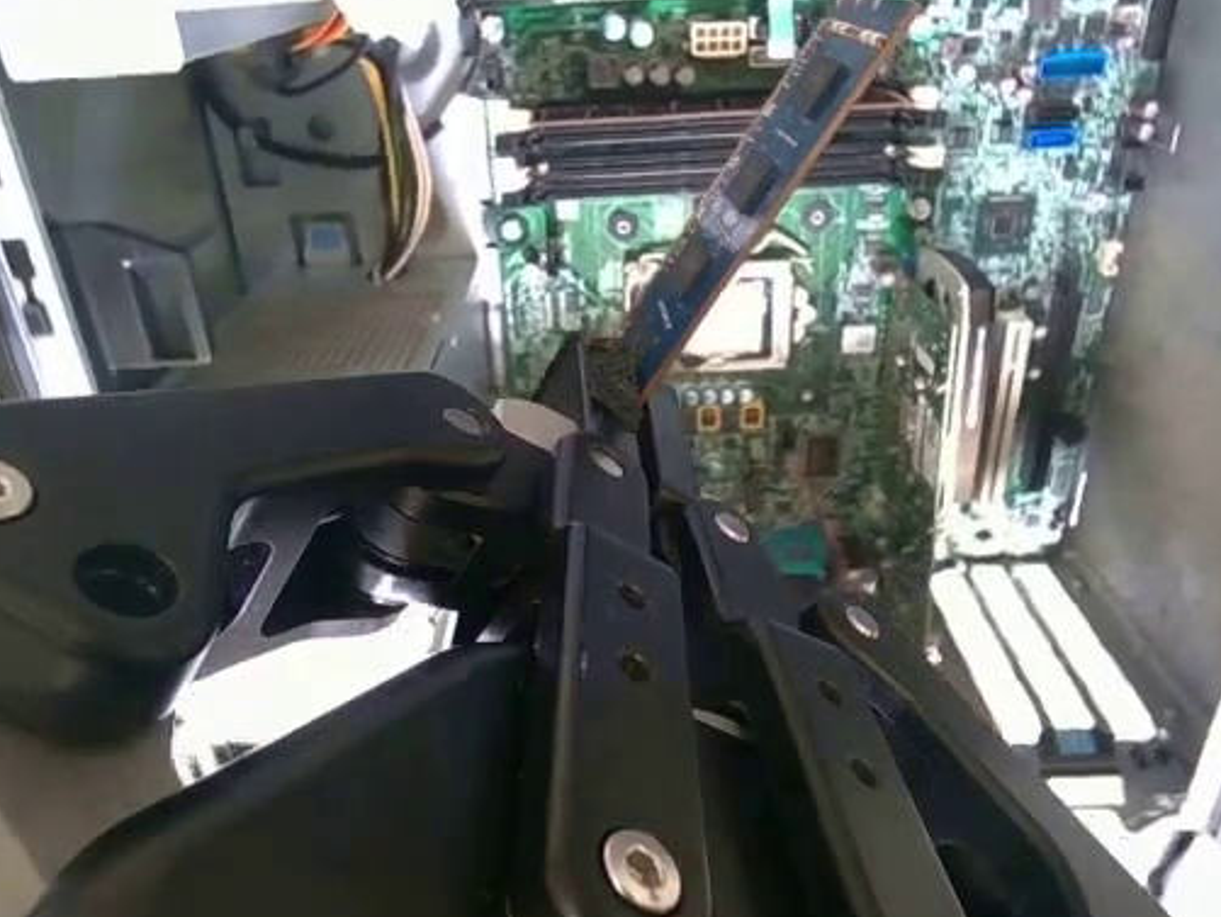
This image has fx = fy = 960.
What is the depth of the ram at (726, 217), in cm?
14.2
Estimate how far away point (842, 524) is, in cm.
43.6
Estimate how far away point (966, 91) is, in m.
0.35
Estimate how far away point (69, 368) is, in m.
0.24
